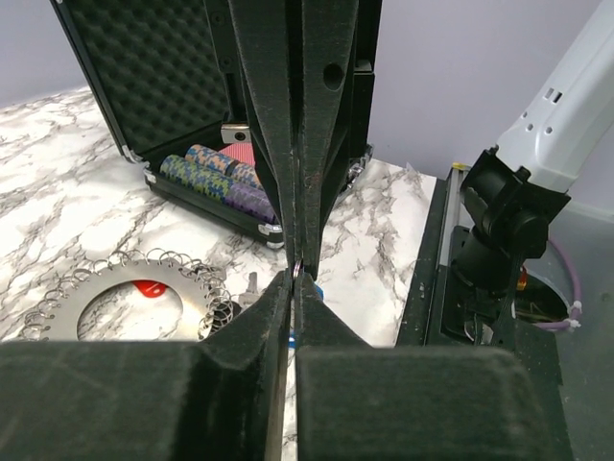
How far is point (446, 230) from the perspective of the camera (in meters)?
0.519

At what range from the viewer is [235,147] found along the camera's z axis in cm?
57.4

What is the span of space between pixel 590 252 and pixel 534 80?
26.8 centimetres

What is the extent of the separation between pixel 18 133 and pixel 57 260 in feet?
1.059

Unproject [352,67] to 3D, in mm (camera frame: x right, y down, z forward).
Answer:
(18, -70, 157)

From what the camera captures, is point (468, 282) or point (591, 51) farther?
point (468, 282)

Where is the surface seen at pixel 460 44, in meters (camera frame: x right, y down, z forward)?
(0.232, -0.294, 0.575)

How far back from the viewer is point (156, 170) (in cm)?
47.3

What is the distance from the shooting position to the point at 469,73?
23.34 inches

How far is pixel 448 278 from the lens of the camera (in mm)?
434

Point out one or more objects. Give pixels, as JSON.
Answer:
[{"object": "blue-headed key", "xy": [318, 290]}, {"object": "keyring", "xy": [201, 293]}]

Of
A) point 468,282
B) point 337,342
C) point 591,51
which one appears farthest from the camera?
point 468,282

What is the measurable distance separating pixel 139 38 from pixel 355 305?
424mm

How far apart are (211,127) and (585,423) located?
1.872ft

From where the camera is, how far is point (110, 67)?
0.443 m

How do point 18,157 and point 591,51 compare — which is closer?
point 591,51

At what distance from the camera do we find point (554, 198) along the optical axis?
33.5cm

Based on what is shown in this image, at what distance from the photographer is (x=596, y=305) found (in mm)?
433
